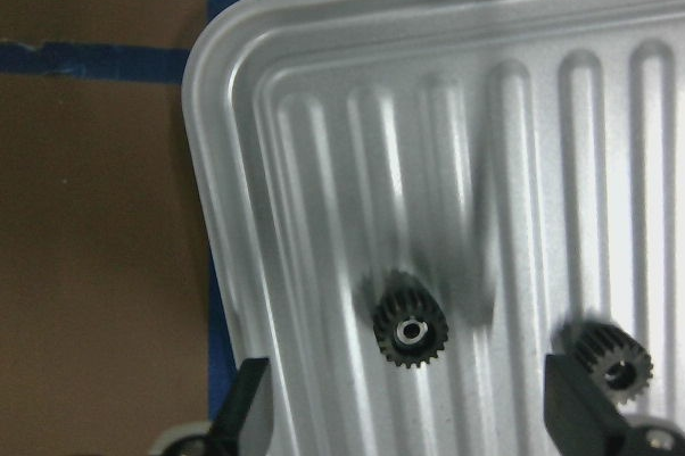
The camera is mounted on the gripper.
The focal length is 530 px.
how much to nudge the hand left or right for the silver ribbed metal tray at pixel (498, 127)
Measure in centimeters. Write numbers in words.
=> right by three centimetres
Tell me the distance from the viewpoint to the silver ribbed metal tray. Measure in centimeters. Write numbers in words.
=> sixteen centimetres
